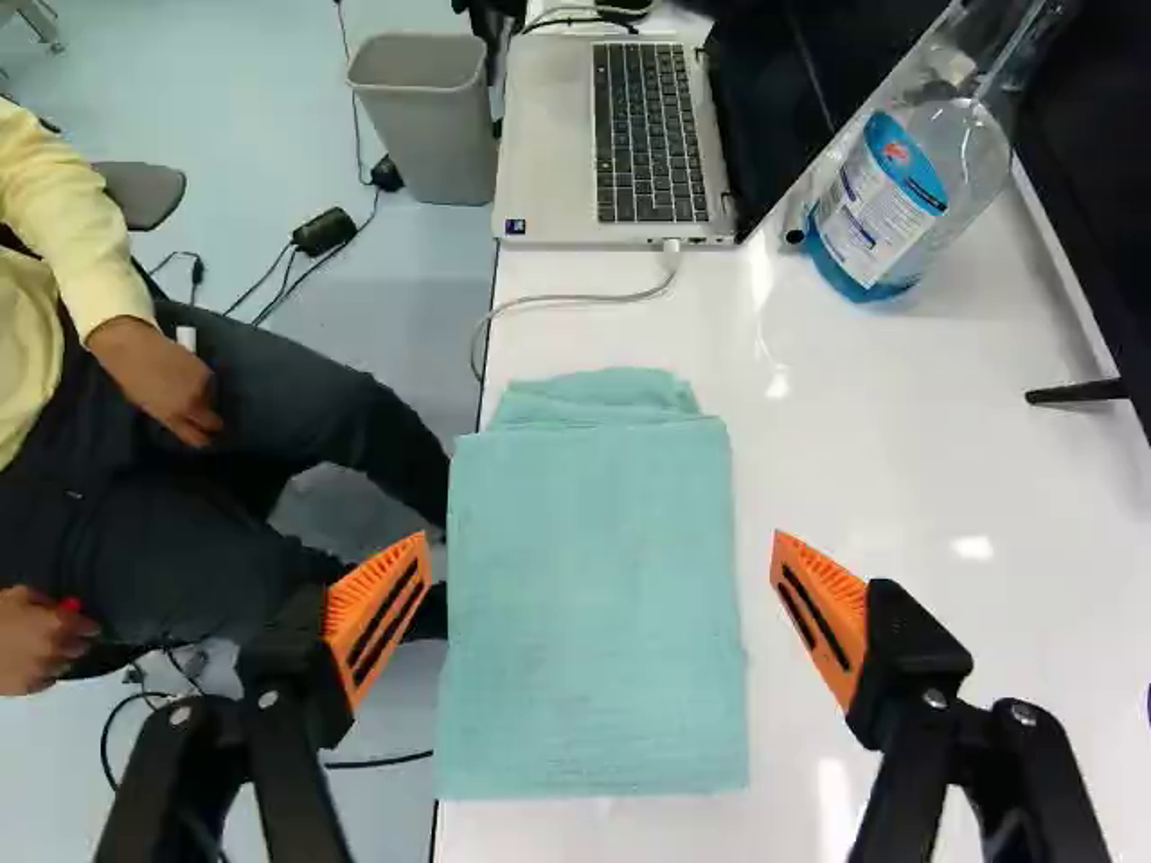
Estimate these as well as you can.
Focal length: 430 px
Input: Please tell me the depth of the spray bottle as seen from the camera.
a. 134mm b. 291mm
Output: b
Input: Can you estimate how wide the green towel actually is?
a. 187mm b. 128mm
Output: a
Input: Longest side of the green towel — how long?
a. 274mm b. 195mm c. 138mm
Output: a
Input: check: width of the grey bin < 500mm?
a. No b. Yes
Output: b
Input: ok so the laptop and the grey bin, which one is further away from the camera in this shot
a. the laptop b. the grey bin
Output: b
